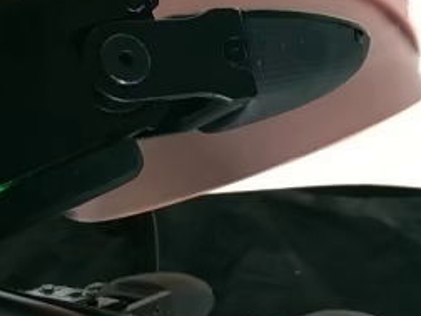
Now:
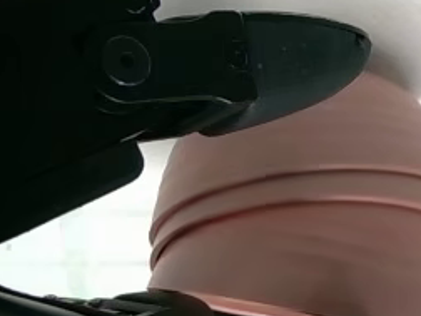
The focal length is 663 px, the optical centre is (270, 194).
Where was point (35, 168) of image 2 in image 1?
on the gripper
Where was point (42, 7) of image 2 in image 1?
on the gripper
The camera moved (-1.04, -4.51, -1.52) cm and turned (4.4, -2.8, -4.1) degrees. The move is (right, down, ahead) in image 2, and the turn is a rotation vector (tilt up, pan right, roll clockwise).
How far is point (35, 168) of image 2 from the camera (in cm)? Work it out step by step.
In image 1: it moves with the camera, so can't triangulate
Depth by eye ≈ 8.3 cm
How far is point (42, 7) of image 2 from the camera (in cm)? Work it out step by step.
In image 1: it moves with the camera, so can't triangulate
Depth by eye ≈ 8.5 cm
